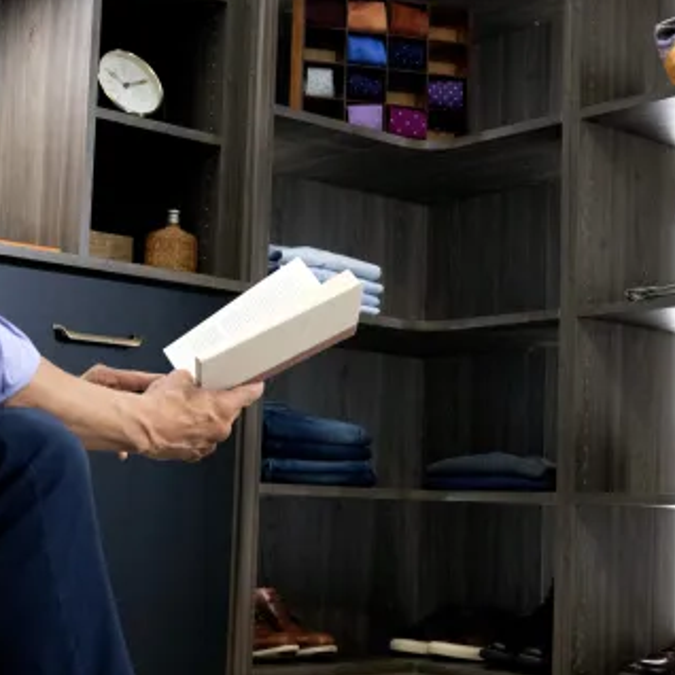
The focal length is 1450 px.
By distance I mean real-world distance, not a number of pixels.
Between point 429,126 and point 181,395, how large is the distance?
2126 mm

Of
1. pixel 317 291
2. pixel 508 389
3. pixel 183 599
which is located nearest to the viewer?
pixel 317 291

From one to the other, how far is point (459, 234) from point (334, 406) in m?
0.59

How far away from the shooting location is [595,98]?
3112mm

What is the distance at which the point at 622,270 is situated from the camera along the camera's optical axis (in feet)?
10.2

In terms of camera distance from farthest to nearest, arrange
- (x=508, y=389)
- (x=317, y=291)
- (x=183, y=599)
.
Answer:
(x=508, y=389) → (x=183, y=599) → (x=317, y=291)

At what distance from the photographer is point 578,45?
3.10m

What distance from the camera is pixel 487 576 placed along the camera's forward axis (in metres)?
3.68

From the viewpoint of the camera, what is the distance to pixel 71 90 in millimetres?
2868

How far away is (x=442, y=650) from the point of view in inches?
126

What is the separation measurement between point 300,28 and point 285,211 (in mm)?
461

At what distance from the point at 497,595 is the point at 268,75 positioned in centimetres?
143

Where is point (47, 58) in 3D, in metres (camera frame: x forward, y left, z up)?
(2.96, 0.59, 0.57)

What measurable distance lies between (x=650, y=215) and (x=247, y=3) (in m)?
0.99

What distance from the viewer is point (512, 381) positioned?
367 cm

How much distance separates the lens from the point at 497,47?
3.86 meters

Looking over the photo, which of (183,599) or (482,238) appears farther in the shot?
(482,238)

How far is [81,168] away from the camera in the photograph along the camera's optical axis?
2.80 meters

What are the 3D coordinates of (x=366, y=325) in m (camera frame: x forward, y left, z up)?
(3.30, -0.06, 0.03)

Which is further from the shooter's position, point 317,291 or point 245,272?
point 245,272

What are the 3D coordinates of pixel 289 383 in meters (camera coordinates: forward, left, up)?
(3.60, 0.12, -0.11)

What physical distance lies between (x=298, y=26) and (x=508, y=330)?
34.6 inches

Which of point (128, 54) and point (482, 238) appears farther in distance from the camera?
point (482, 238)
